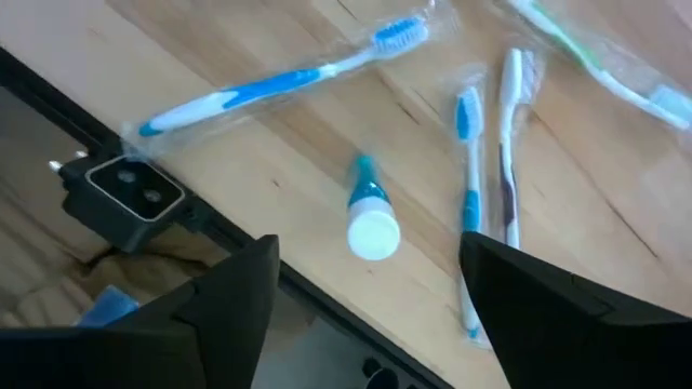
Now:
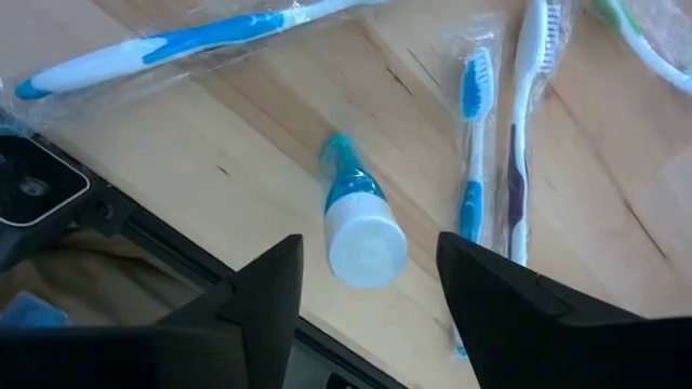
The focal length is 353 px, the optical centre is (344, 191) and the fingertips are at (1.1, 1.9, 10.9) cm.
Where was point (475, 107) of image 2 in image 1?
[467, 132]
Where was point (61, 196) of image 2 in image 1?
[167, 202]
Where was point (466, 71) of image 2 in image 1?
[458, 105]
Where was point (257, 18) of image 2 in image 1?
[301, 73]
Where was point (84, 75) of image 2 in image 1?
[184, 118]
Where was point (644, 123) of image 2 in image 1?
[619, 140]
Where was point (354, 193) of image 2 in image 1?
[367, 198]
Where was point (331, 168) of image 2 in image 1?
[354, 179]
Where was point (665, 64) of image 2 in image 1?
[629, 91]
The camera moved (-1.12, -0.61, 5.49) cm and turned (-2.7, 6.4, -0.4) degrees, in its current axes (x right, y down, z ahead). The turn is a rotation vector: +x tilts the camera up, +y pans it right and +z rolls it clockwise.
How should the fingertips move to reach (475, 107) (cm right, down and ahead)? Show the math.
Match in image 1: (467, 132)
Lens distortion: small
Without the rotation = (467, 132) rotated by (2.7, -6.4, 0.4) degrees = (426, 118)
Disparity in x = 426 - 475 = -49 px
Pixels from centre = 426 - 344 = 82 px
Depth = (focal length * move right - pixels from centre * move ahead) / disparity = (353 * (-1.12) - 82 * 5.49) / (-49) = (-395.36 - 450.18) / (-49) = -845.54 / (-49) = 17.3 cm
Right of the camera = (x - centre x) * depth / focal length = (475 - 344) * 17.3 / 353 = 6.4 cm
Down from the camera = (y - centre y) * depth / focal length = (107 - 191) * 17.3 / 353 = -4.1 cm
Offset = (right, down, depth) - fingertips = (6.4, -4.1, 17.3) - (1.1, 1.9, 10.9) = (5.3, -6.0, 6.4) cm
If I closed now, would that point be between the fingertips? no
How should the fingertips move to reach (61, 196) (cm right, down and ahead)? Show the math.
Match in image 1: (167, 202)
Lens distortion: small
Without the rotation = (167, 202) rotated by (2.7, -6.4, 0.4) degrees = (115, 184)
Disparity in x = 115 - 61 = 54 px
Pixels from centre = 115 - 344 = -229 px
Depth = (focal length * move right - pixels from centre * move ahead) / disparity = (353 * (-1.12) - (-229) * 5.49) / 54 = (-395.36 - (-1257.21)) / 54 = 861.85 / 54 = 16.0 cm
Right of the camera ~ -13.1 cm
Down from the camera ~ 0.2 cm
Offset = (right, down, depth) - fingertips = (-13.1, 0.2, 16.0) - (1.1, 1.9, 10.9) = (-14.2, -1.7, 5.1) cm
If I closed now, would that point be between the fingertips? no
